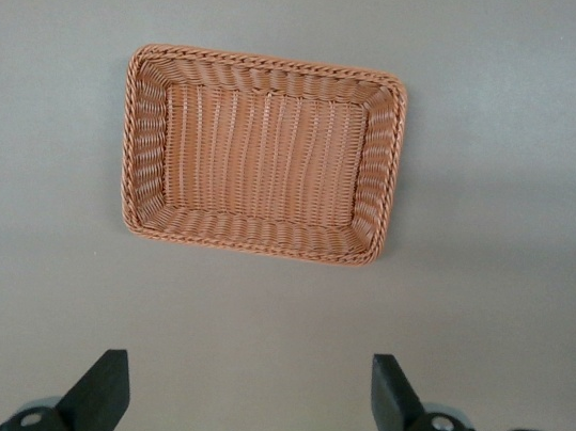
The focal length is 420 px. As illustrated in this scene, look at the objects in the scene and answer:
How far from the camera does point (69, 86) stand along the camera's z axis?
1.839 feet

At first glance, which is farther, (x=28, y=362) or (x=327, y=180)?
(x=28, y=362)

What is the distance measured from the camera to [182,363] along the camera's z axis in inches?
25.11

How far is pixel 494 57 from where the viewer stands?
0.55 m

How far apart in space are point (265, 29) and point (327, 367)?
19.54 inches

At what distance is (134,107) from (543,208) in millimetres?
569

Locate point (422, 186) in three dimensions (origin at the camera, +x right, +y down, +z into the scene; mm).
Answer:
(188, -41, 583)

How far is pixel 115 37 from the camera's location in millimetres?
548

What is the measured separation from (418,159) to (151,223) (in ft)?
1.23

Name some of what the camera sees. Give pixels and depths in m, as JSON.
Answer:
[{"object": "brown wicker basket", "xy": [146, 140], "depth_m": 0.545}]

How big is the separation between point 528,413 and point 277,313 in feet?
1.39

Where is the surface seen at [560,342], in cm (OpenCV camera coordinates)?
(40.8, 19.1, 62.4)

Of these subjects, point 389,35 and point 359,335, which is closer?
point 389,35

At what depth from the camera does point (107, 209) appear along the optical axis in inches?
23.37

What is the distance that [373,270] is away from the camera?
606 millimetres

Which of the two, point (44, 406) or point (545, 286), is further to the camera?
point (545, 286)

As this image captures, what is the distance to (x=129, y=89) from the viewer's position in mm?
503

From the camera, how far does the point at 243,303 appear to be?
61.8 centimetres
